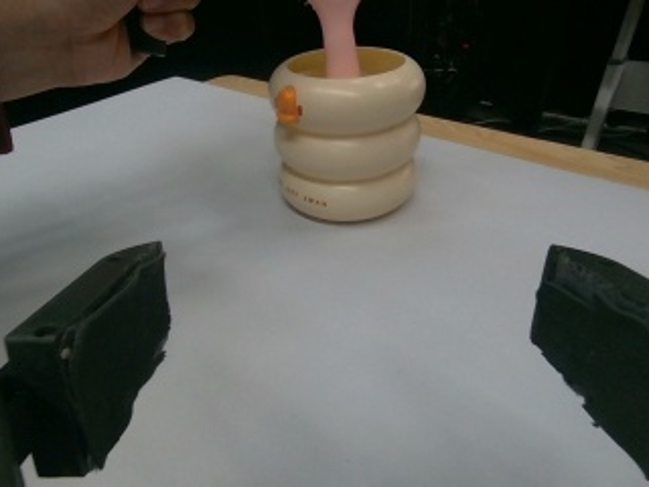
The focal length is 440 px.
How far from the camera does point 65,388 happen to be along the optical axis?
61 mm

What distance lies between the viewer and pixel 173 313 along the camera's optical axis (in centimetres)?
24.7

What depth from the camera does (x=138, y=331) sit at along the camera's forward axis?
0.08 metres

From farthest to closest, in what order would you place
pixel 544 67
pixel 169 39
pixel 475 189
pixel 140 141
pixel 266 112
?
pixel 544 67, pixel 266 112, pixel 140 141, pixel 475 189, pixel 169 39

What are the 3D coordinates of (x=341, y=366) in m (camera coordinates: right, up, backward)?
(0.008, -0.059, -0.214)

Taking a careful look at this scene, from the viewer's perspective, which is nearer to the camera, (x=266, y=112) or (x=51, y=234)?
(x=51, y=234)

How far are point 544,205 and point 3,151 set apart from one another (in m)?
0.34

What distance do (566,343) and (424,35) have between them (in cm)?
176.7

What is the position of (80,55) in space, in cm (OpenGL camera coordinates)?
(-12.6, 9.7, -22.1)

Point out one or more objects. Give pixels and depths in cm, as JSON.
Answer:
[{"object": "brush handle", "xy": [337, 33], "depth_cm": 28.1}]

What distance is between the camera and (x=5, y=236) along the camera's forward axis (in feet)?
1.04

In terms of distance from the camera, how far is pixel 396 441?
0.598ft

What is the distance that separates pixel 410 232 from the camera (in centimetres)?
30.0

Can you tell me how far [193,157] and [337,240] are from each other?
194mm

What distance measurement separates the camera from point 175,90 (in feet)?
1.94

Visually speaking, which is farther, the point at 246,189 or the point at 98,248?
the point at 246,189

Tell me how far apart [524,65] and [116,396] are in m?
1.87

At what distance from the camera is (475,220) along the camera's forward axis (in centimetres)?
30.9
